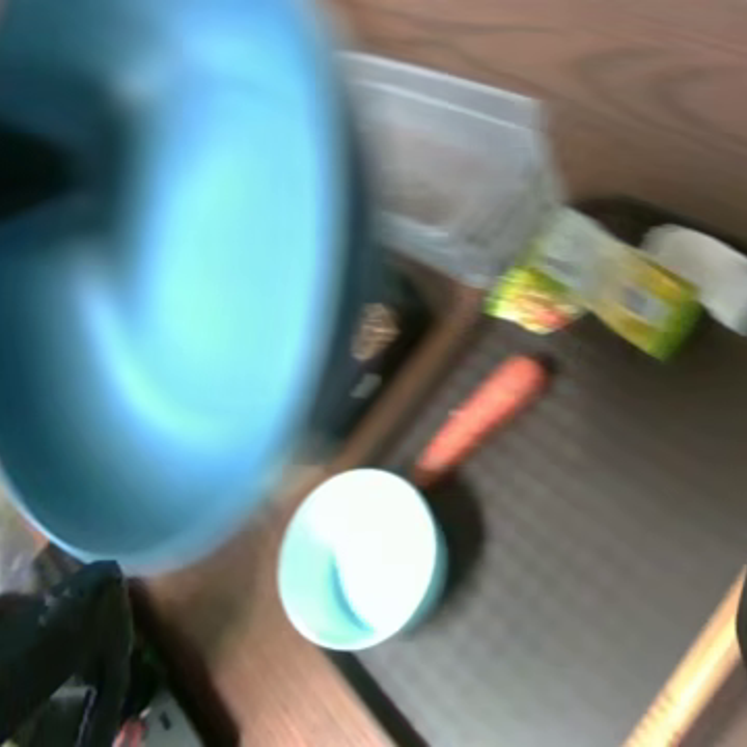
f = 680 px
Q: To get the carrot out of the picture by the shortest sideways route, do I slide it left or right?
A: right
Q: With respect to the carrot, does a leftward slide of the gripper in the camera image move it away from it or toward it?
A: away from it
